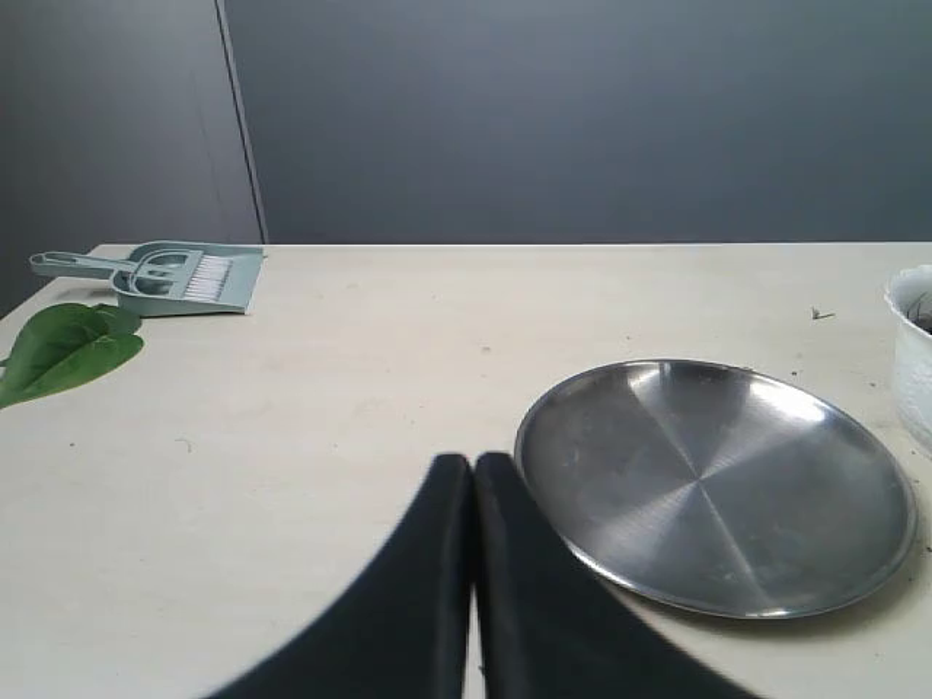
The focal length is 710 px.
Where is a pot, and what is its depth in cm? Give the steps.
Location: (915, 364)
Edges: (908, 270), (908, 430)
Size in pixels = 430 − 270 = 160 px
Actual size ≈ 9.4 cm
Distance = focal length × actual size / size in pixels = 710 × 9.4 / 160 = 41.7 cm
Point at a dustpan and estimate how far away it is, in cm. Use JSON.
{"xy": [174, 277], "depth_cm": 62.3}
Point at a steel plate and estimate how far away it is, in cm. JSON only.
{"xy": [715, 488], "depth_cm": 39.6}
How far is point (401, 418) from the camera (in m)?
0.461
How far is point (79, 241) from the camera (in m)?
1.145
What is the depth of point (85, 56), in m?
0.992
